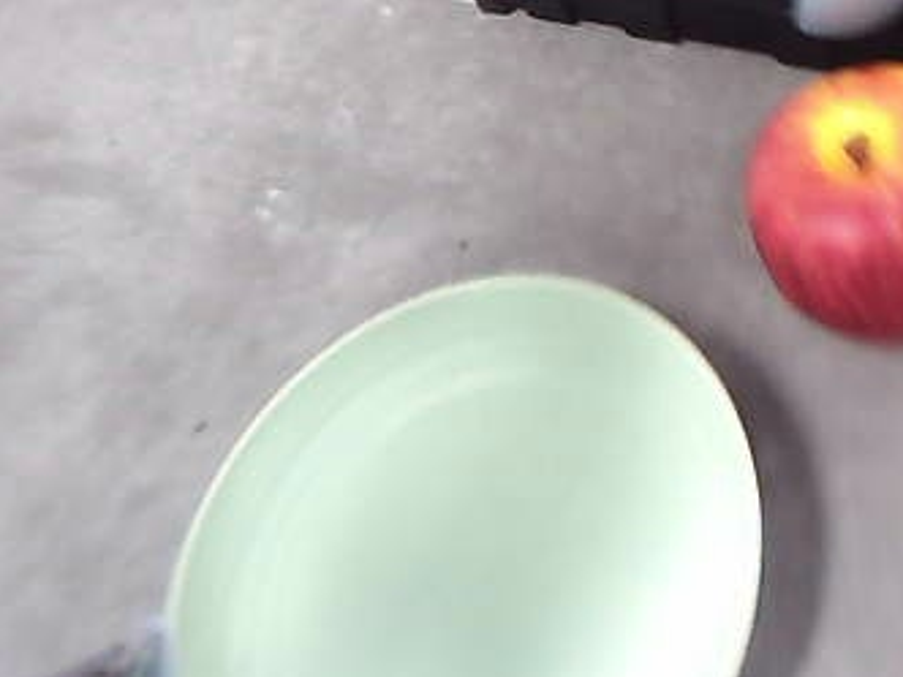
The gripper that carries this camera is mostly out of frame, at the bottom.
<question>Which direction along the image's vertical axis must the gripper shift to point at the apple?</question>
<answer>up</answer>
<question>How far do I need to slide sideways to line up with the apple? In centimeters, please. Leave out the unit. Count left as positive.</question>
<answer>-7.2</answer>
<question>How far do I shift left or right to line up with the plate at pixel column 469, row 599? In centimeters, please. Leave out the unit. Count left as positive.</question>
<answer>+4.2</answer>
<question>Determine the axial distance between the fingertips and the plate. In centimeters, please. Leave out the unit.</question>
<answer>22.5</answer>
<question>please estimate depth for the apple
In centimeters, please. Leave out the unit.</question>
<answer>31.4</answer>
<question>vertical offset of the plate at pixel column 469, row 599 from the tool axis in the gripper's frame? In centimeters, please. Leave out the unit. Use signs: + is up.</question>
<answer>-11.8</answer>
